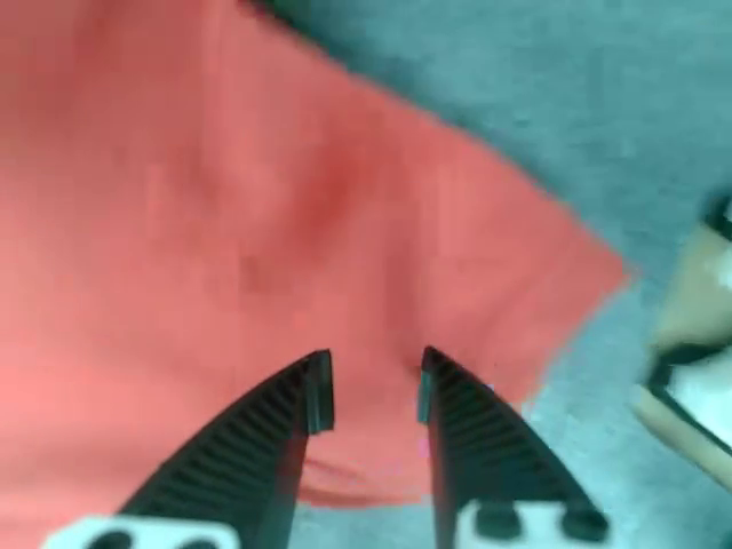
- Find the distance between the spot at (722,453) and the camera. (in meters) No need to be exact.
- 0.17 m.
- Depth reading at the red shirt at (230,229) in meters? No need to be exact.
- 0.14 m.
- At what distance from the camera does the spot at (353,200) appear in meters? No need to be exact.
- 0.13 m.
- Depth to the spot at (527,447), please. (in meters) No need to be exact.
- 0.09 m.
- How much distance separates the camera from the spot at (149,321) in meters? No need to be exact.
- 0.15 m.
